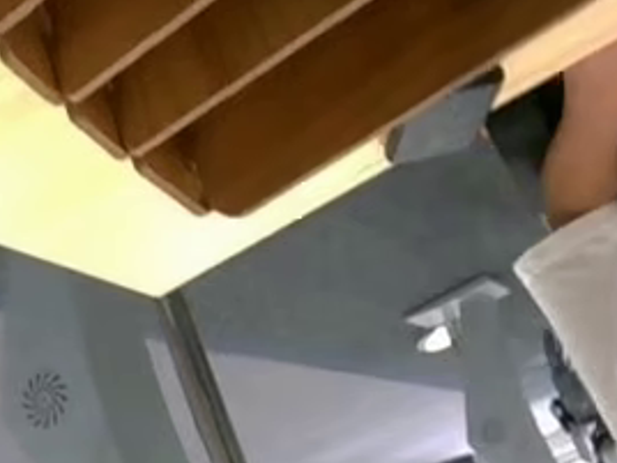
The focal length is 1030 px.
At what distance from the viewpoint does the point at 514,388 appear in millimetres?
3721

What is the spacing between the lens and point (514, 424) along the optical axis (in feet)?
12.073

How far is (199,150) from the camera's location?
31.9 cm

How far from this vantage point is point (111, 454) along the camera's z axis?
1.515 meters

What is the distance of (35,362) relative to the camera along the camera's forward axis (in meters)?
1.602

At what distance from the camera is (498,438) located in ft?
12.063
